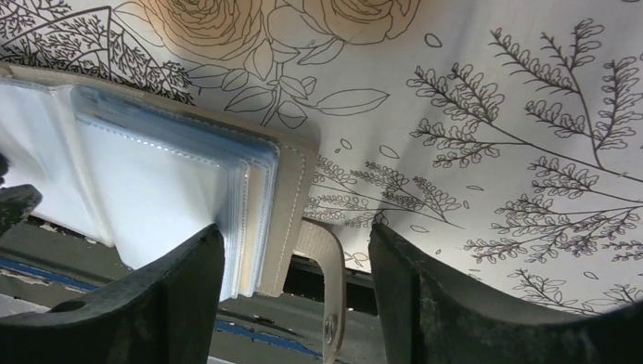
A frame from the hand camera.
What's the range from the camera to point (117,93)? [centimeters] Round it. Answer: about 12 centimetres
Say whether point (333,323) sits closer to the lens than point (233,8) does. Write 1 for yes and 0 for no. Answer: 0
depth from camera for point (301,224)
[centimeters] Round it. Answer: about 15 centimetres
